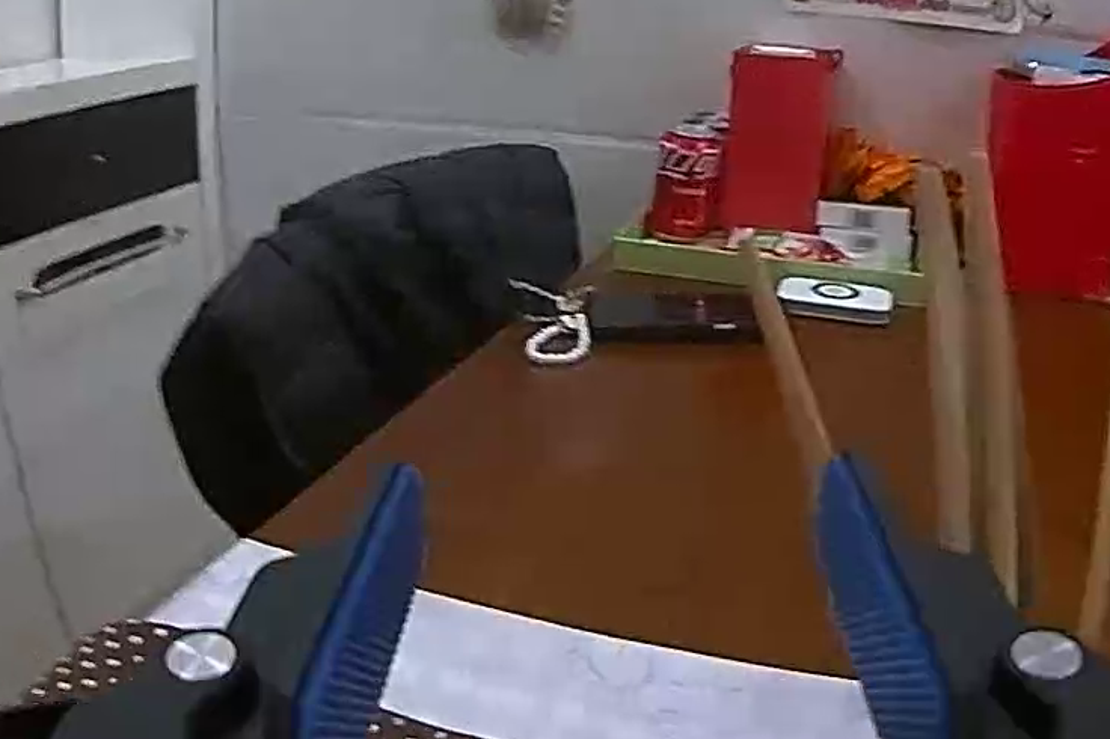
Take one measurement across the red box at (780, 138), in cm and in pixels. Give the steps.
Physical size: about 10.3 cm
Opposite edges: (728, 134), (826, 142)
Size in the image = sqrt((826 - 728)^2 + (142 - 134)^2) = 98 px
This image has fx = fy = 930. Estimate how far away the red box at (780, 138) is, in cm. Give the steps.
Distance from the camera = focal length * physical size / size in the image = 930 * 10.3 / 98 = 97.7 cm
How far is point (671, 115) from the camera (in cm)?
111.6
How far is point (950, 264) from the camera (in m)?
0.205
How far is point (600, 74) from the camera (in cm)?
113.0
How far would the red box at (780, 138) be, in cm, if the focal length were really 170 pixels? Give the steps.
Distance from the camera = focal length * physical size / size in the image = 170 * 10.3 / 98 = 17.9 cm
